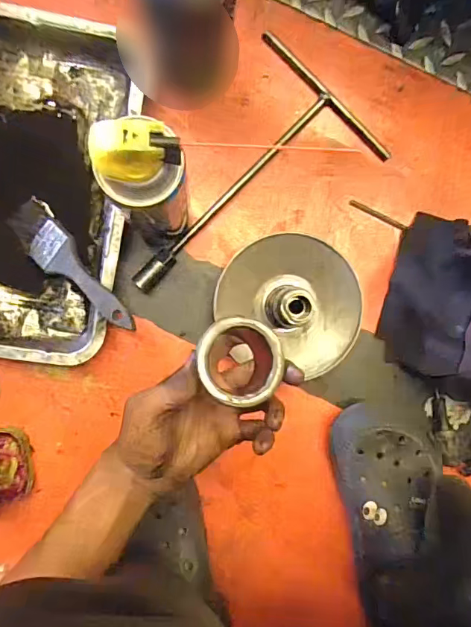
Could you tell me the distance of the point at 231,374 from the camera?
0.342m

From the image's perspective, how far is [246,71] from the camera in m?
0.499

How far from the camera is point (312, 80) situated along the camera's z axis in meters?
0.497

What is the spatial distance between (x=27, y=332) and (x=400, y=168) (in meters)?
0.455

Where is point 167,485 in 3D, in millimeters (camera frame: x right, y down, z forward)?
(-51, 129, 338)

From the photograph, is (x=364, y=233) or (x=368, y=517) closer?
(x=368, y=517)

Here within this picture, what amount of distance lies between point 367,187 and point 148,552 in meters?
0.460

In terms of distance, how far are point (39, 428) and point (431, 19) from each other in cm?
63.4

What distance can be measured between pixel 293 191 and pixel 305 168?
28 millimetres

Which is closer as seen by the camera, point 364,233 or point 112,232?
point 112,232

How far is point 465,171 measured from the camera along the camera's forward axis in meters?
0.515

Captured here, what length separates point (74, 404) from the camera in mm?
512

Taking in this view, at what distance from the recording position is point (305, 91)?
1.634ft

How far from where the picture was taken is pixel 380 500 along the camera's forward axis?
466 mm

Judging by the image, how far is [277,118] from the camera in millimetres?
503

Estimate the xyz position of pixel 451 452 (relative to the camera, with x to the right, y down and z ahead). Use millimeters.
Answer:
(241, 155, 503)

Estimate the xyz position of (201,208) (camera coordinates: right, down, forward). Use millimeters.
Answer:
(-38, -119, 509)

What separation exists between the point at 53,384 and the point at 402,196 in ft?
1.482

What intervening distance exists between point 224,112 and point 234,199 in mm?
95

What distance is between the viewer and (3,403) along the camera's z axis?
1.654 feet
